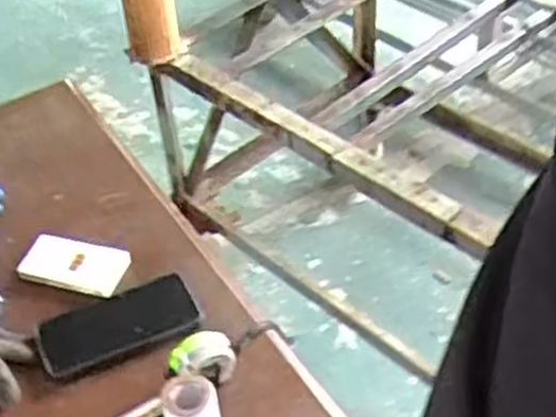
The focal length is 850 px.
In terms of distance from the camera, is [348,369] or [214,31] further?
[348,369]

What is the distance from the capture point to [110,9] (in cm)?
269.7

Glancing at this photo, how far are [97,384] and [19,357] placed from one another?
0.086 metres

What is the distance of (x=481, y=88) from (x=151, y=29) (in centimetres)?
103.8

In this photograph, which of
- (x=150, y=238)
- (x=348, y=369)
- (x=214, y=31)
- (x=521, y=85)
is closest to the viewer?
(x=150, y=238)

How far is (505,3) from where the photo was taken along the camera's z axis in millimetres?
1588

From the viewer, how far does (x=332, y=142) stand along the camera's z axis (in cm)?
134.4

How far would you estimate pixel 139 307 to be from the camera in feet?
2.841

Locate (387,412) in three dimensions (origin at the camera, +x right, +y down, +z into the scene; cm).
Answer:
(20.6, 38.5, 163.5)

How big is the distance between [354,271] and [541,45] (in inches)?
34.71

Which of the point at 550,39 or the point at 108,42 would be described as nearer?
the point at 550,39

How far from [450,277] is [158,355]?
3.531 feet

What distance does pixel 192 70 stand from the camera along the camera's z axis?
4.802ft

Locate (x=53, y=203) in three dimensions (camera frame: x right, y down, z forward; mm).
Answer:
(-258, -6, 959)

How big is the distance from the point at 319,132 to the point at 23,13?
161.4cm

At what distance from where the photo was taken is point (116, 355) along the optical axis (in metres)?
0.787

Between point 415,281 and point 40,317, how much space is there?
107.0cm

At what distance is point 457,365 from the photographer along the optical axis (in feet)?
1.178

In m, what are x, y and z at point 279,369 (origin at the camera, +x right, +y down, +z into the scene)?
(0.001, 0.147, 0.778)

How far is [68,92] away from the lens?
1097 millimetres

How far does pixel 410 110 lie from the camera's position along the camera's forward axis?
1.379 metres

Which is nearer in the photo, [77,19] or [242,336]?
[242,336]

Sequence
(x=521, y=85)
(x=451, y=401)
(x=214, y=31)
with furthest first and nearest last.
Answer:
(x=521, y=85)
(x=214, y=31)
(x=451, y=401)
